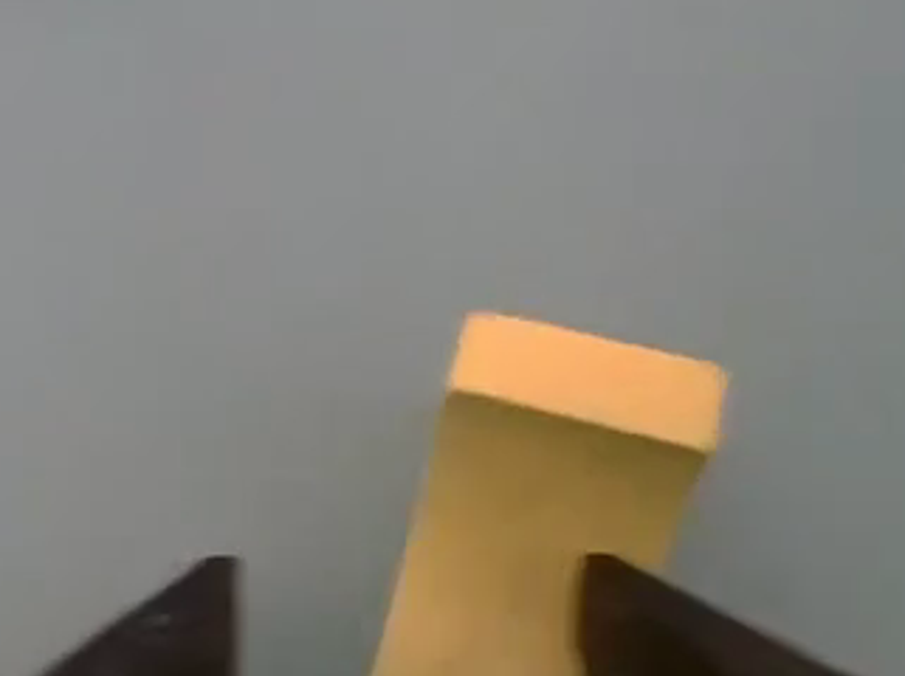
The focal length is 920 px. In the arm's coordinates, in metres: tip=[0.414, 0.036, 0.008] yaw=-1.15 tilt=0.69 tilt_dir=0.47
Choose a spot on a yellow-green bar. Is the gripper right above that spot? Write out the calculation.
Yellow-green bar: pixel (525, 640)
Spot straight below the gripper: (407, 612)
Gap right in the image ≈ 0.012 m
Gap up in the image ≈ -0.004 m
Image right, in the arm's axes = (cos(yaw), sin(yaw)) = (cos(-1.15), sin(-1.15)) = (0.408, -0.913)
Image up, in the arm's axes = (-sin(yaw), cos(yaw)) = (0.913, 0.408)
Move = gap right * image right + gap up * image up = 0.012 * (0.408, -0.913) + (-0.004) * (0.913, 0.408) = (0.001, -0.013) m
Target = tip + move = (0.414, 0.036) + (0.001, -0.013) = (0.415, 0.023) m
Distance to move = sqrt(0.001^2 + (-0.013)^2) = 0.013 m
Lined up (within 0.02 m)? 0.013 < 0.02, so yes
